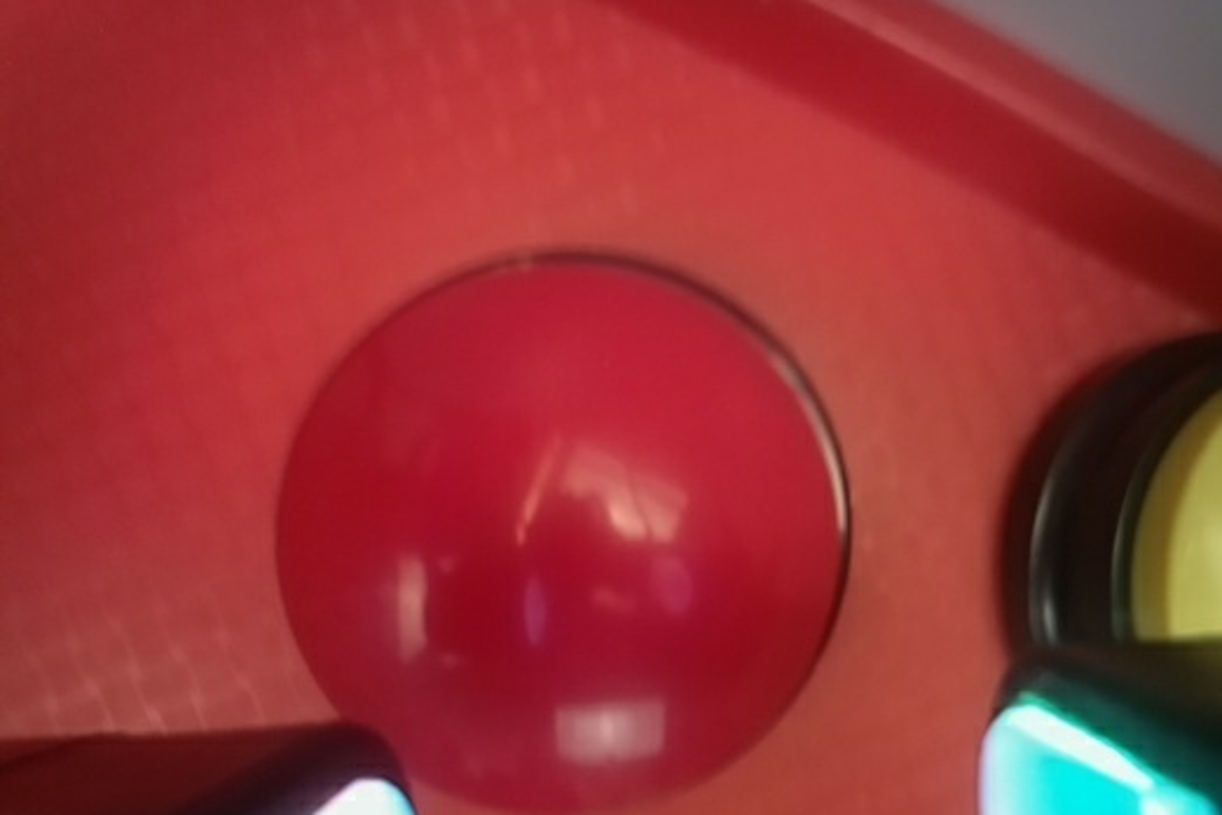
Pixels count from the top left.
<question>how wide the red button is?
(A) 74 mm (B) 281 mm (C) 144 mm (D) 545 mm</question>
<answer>A</answer>
